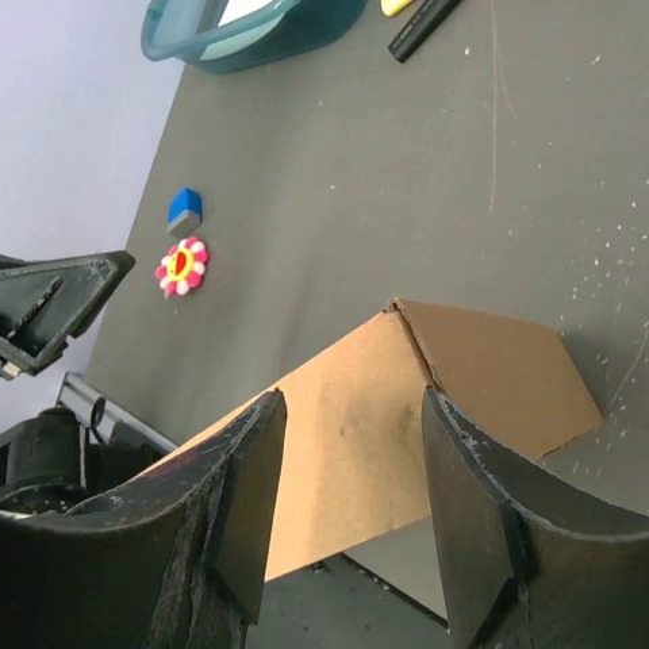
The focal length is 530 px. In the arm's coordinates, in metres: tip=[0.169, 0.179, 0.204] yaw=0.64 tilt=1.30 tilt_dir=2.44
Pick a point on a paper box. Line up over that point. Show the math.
Paper box: pixel (354, 486)
Where the gripper would land: (392, 410)
Error right in the picture ≈ -0.016 m
Error up in the picture ≈ -0.022 m
Picture right, in the arm's axes = (cos(yaw), sin(yaw)) = (cos(0.64), sin(0.64)) = (0.802, 0.597)
Picture up, in the arm's axes = (-sin(yaw), cos(yaw)) = (-0.597, 0.802)
Move = error right · picture right + error up · picture up = -0.016 · (0.802, 0.597) + (-0.022) · (-0.597, 0.802) = (0.000, -0.027) m
Goal = tip + move = (0.169, 0.179) + (0.000, -0.027) = (0.169, 0.152) m
Distance to move = √(0.000² + (-0.027)²) = 0.027 m
Lined up to begin with (within 0.02 m)? 0.027 ≥ 0.02, so no
